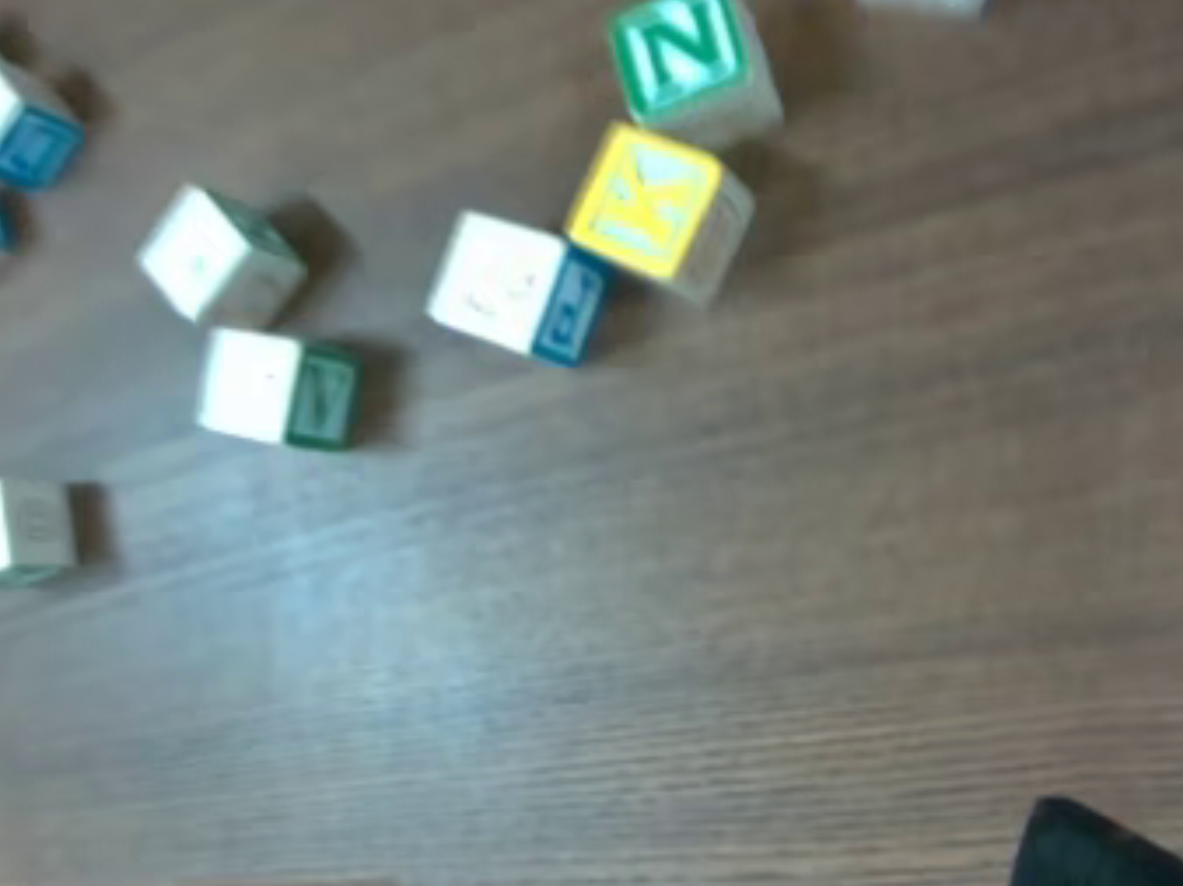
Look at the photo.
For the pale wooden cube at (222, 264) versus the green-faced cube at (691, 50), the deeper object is the pale wooden cube.
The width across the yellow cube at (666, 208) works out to forty-one millimetres.
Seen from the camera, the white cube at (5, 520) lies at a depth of three hundred sixty-eight millimetres.
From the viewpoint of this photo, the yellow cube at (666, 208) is two hundred sixty-six millimetres away.
